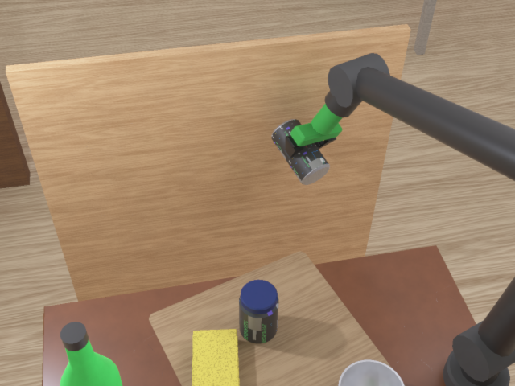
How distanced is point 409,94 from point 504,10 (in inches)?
96.40

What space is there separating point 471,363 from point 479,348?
43mm

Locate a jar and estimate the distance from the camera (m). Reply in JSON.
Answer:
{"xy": [258, 311], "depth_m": 1.045}

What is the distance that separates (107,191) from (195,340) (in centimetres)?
47.2

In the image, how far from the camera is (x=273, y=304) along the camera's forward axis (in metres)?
1.050

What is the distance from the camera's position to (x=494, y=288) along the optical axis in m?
2.014

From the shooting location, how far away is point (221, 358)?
1058 millimetres

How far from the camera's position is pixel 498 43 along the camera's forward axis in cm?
294.3

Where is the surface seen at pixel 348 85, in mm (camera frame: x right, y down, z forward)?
(155, -183, 1131)

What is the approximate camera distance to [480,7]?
315.7 cm

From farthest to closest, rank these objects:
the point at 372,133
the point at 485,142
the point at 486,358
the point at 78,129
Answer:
the point at 372,133
the point at 78,129
the point at 486,358
the point at 485,142

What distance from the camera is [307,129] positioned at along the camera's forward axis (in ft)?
4.087

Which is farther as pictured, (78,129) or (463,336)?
(78,129)

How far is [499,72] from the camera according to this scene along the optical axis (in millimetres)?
2791

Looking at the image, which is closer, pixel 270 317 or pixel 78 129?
pixel 270 317

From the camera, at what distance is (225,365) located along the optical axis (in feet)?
3.443

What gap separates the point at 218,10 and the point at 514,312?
2510 mm

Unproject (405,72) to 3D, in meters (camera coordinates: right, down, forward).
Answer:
(0.620, -0.505, 2.783)
